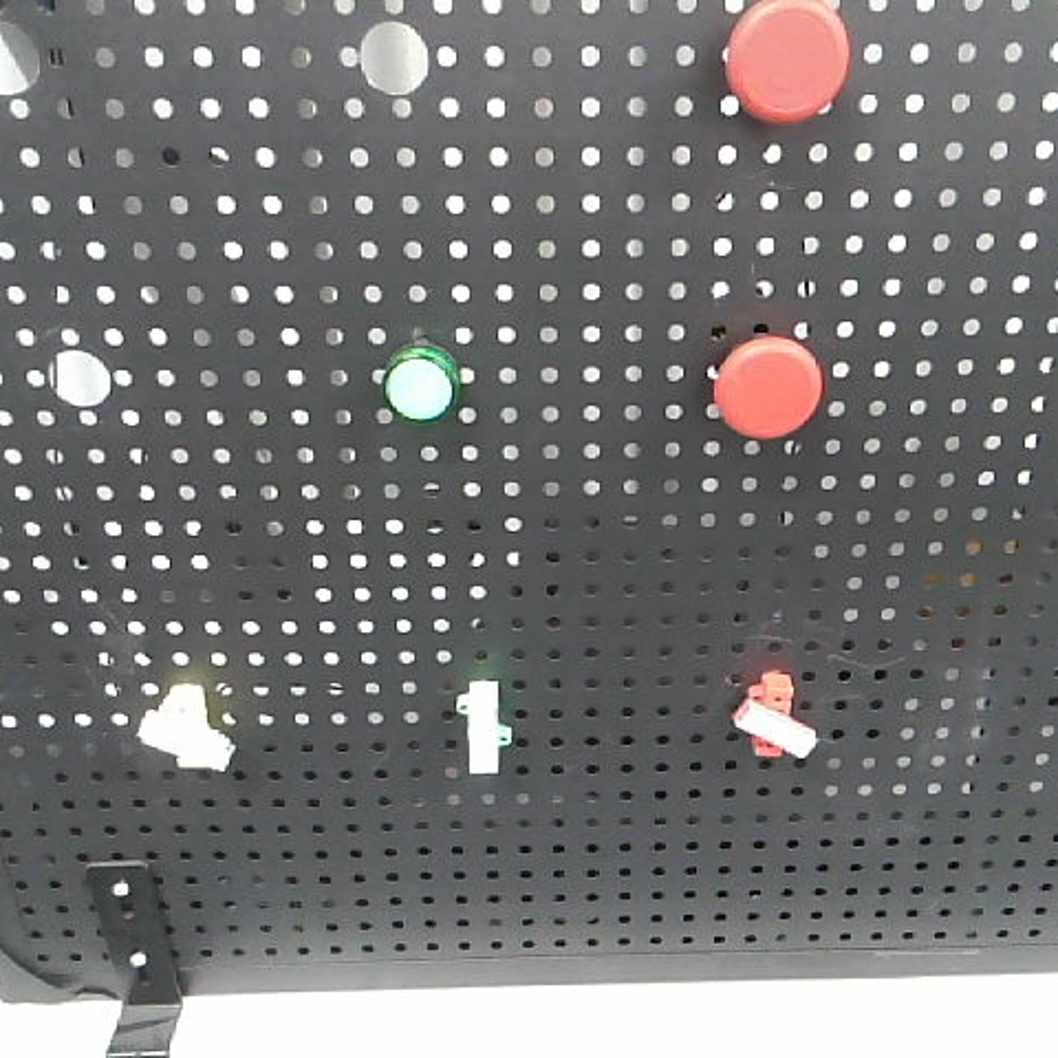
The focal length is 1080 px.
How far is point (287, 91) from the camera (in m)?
0.363
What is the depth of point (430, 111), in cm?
36.7
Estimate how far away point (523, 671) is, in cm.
46.9
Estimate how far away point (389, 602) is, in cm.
45.0
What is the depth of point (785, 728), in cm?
46.7
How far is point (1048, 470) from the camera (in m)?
0.438
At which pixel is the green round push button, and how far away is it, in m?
(422, 382), 0.394 m
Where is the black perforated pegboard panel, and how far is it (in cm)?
(373, 477), 42.3 cm
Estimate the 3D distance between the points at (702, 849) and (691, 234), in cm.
28.9
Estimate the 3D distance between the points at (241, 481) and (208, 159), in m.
0.120
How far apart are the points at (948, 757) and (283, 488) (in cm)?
31.8
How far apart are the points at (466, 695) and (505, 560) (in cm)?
6.6
